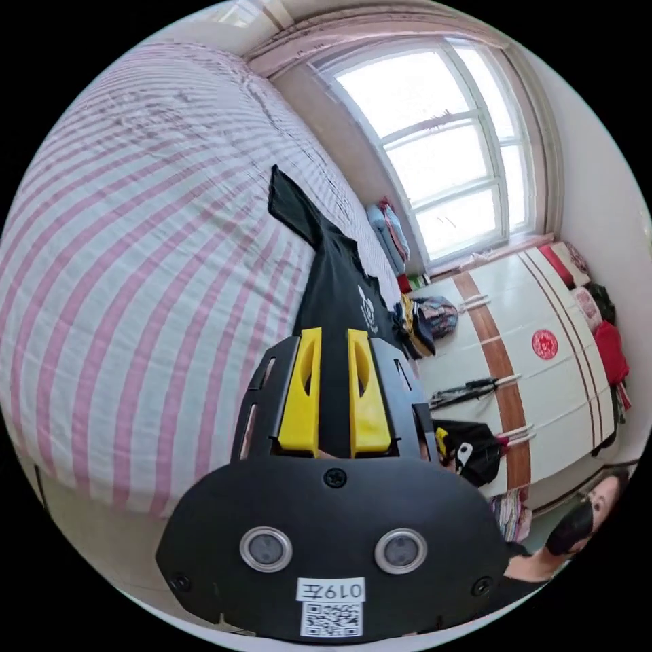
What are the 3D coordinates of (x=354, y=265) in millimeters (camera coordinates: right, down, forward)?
(81, -225, 642)

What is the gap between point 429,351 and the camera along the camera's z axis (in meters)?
1.078

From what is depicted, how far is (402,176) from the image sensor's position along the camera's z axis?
160.6 cm

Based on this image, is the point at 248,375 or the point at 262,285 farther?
the point at 262,285

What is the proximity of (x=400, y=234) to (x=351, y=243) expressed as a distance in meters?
1.161

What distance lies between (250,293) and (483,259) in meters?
2.873

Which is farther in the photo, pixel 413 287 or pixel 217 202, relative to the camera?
pixel 413 287

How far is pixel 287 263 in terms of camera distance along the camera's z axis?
0.319m

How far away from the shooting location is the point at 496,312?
63.15 inches

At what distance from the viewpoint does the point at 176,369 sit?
126mm

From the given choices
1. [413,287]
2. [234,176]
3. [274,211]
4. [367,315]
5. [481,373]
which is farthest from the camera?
[413,287]

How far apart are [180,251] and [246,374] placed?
150 mm

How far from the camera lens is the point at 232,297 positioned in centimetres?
20.4

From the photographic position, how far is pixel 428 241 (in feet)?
7.436

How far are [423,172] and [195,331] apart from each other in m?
2.526

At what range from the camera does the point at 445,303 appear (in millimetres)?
1895

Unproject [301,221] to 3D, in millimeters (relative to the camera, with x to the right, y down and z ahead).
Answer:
(-69, -260, 409)

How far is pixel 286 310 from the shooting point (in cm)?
28.0

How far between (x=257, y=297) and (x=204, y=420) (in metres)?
0.159

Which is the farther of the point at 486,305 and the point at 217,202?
the point at 486,305

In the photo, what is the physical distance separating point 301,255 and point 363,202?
1799 mm

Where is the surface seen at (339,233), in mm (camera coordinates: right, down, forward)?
(31, -326, 600)

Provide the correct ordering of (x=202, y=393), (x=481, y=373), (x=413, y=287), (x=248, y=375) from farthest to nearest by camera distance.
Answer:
1. (x=413, y=287)
2. (x=481, y=373)
3. (x=248, y=375)
4. (x=202, y=393)
